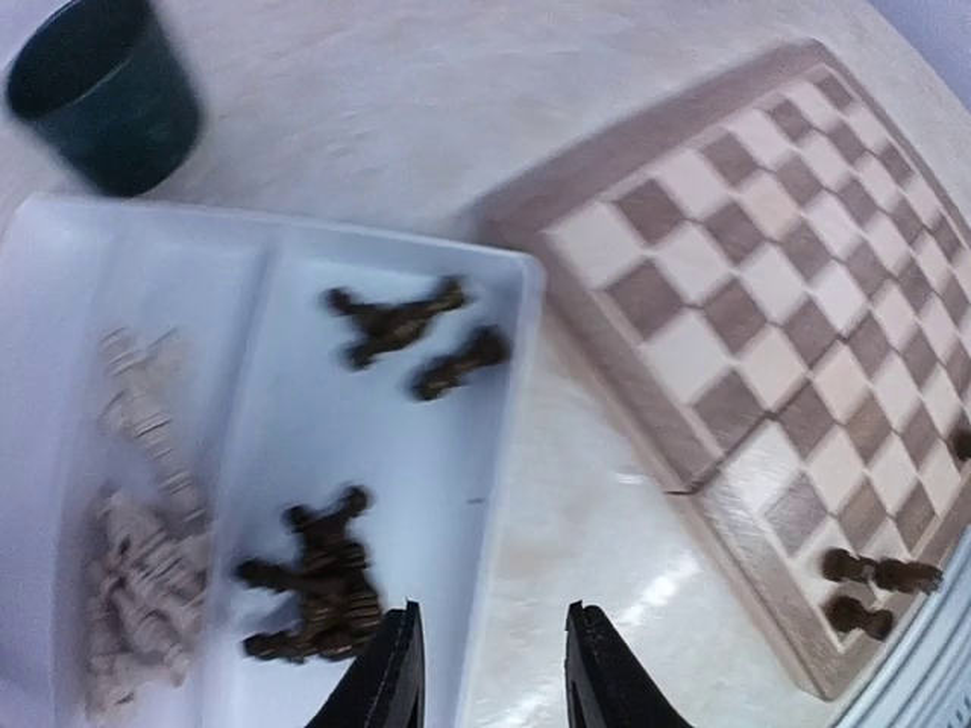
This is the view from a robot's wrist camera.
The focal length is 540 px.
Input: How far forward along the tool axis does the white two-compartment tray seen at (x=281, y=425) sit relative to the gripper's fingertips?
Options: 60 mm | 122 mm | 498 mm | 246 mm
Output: 122 mm
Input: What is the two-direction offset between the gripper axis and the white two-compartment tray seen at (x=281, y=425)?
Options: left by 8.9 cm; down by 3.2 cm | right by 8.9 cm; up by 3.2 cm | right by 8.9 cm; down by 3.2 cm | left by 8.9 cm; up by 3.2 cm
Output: left by 8.9 cm; down by 3.2 cm
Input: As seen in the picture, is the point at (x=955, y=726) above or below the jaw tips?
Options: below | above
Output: below
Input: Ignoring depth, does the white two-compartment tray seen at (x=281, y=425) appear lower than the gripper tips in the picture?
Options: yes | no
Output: no
